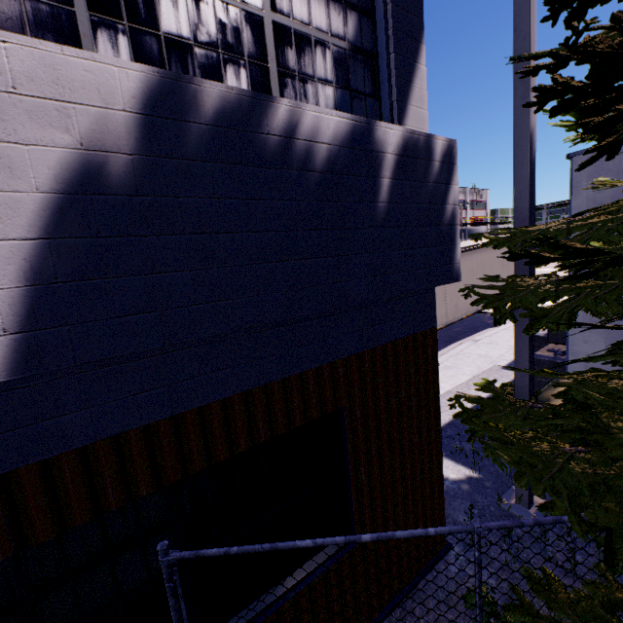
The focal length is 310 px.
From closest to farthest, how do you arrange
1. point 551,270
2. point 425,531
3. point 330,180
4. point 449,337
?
point 425,531 → point 330,180 → point 449,337 → point 551,270

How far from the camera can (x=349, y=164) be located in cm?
249

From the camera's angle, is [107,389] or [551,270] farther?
[551,270]

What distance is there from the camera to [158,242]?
1736mm

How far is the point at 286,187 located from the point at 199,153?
600 millimetres

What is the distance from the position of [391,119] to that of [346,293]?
74.2 inches

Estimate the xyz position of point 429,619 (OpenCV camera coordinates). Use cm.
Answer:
(128, 332, 336)

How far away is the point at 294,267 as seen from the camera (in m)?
2.25

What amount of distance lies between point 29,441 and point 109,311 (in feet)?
2.63

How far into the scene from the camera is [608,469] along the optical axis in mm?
2154

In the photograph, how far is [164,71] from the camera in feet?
5.57

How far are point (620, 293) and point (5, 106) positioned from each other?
13.9ft

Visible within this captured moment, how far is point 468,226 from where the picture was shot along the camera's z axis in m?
62.5

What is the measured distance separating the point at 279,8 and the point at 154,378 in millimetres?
2900

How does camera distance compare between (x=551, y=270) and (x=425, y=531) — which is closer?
(x=425, y=531)

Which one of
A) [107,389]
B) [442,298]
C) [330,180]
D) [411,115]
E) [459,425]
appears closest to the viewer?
[107,389]

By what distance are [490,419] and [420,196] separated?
3017mm

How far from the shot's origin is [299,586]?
2777 mm

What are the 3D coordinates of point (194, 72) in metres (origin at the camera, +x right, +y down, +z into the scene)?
(-0.79, -1.60, 2.09)

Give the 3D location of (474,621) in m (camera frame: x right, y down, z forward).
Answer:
(1.68, 3.20, 3.21)

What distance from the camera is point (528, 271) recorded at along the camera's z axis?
12.8 ft

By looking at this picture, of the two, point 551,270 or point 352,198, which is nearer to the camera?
point 352,198

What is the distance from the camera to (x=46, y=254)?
1.47 m
